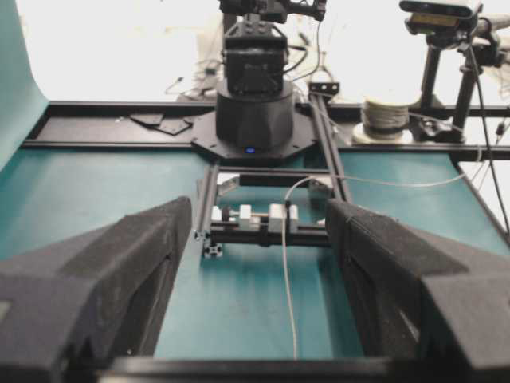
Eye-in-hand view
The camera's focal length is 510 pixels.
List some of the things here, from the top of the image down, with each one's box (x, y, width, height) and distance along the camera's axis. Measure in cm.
- cable spool: [353, 97, 60, 47]; 81.0 cm
- black metal plate: [192, 112, 124, 52]; 79.0 cm
- black metal plate: [130, 114, 34, 13]; 87.7 cm
- black metal plate: [155, 120, 37, 16]; 85.6 cm
- black aluminum frame: [195, 164, 136, 83]; 57.0 cm

